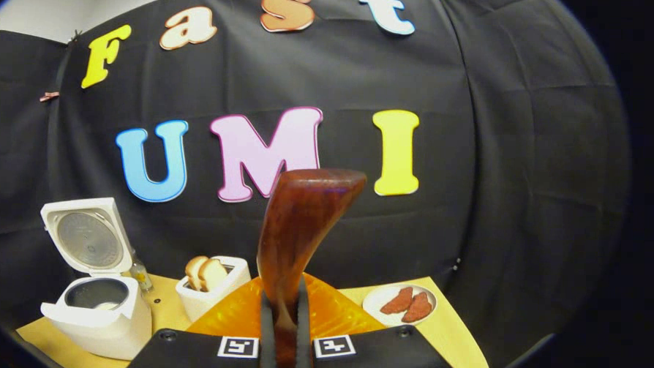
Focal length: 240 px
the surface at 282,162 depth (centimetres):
70
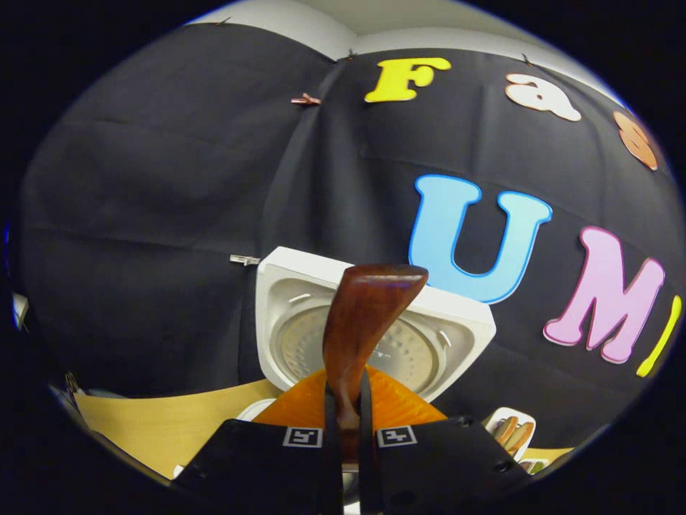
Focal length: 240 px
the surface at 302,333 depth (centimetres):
23
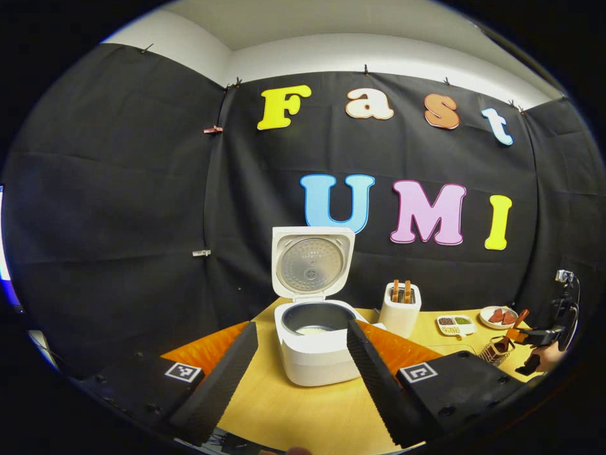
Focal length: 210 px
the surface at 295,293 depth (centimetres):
61
